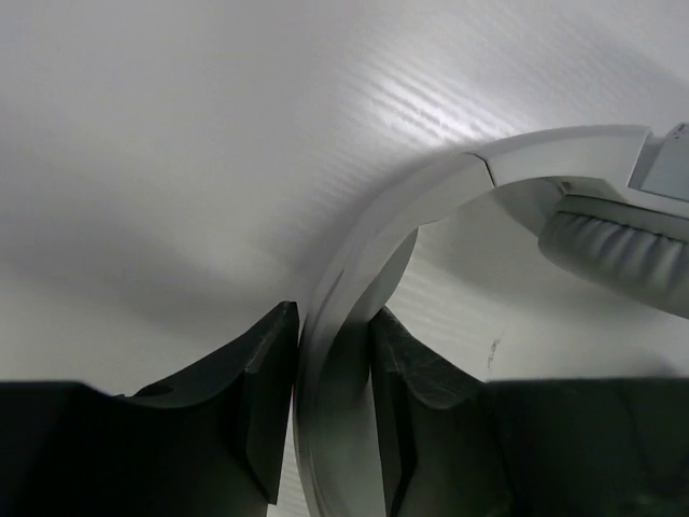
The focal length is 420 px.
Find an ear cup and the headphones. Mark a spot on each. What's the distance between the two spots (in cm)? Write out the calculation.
Ear cup: at (626, 248), depth: about 11.9 cm
Headphones: at (616, 226), depth: about 12.4 cm
Gap in the image plane: about 0.7 cm
Depth gap = 12.4 - 11.9 = 0.5 cm
Straight-line distance = sqrt(gap in the image plane^2 + depth gap^2) = sqrt(0.7^2 + 0.5^2) = 0.9 cm
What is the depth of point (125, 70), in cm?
13.6
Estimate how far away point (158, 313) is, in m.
0.155
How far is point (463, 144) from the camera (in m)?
0.161
